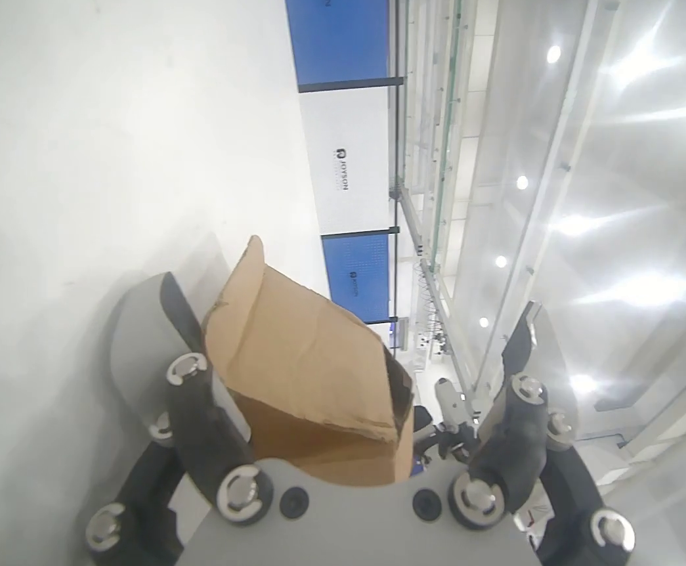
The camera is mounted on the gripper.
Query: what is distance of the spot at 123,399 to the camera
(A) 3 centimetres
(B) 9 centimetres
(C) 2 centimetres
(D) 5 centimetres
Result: (B)
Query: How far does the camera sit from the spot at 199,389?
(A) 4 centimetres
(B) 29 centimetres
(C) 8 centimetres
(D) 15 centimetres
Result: (C)
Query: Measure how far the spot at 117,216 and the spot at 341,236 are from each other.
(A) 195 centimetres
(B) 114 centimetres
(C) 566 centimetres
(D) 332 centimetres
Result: (D)
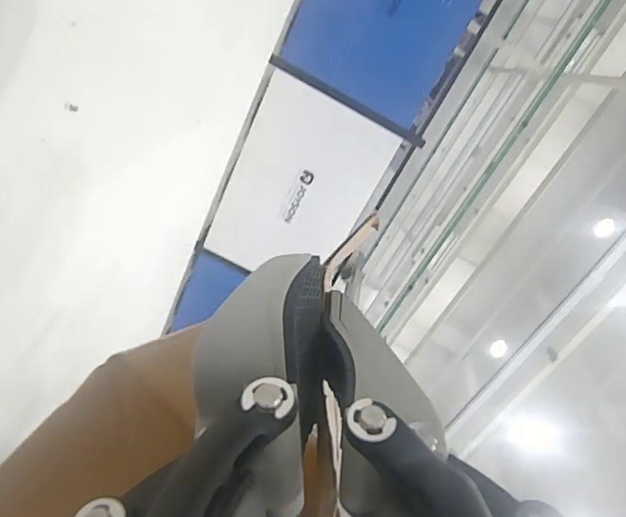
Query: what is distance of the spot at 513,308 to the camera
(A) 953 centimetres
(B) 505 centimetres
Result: (B)
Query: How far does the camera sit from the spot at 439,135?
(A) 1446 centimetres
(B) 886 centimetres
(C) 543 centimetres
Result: (C)
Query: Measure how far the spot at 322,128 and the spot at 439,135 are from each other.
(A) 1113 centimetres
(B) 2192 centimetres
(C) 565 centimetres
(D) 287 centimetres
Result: (D)
